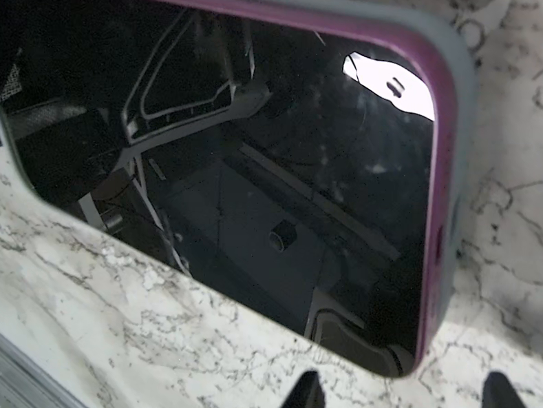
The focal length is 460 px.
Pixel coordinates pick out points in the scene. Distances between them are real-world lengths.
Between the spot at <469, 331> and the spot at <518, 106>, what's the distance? roughly 2.1 in
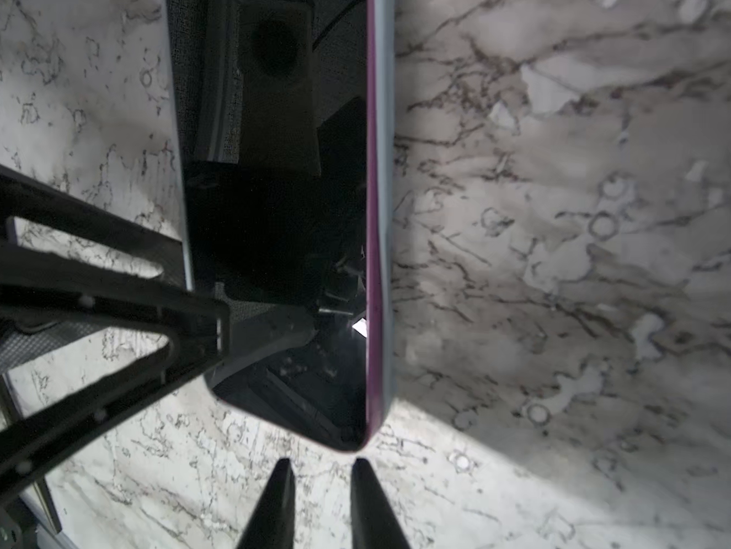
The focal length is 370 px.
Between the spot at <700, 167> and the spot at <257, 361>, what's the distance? roughly 4.9 in
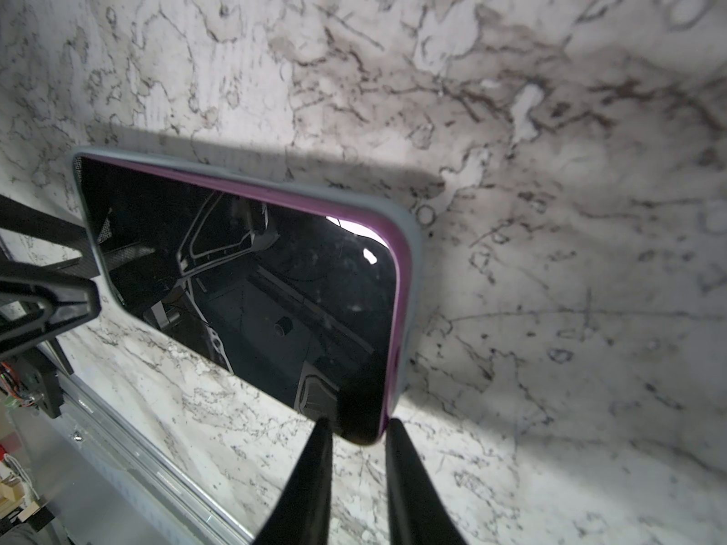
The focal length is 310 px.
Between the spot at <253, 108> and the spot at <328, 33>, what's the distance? roughly 1.2 in
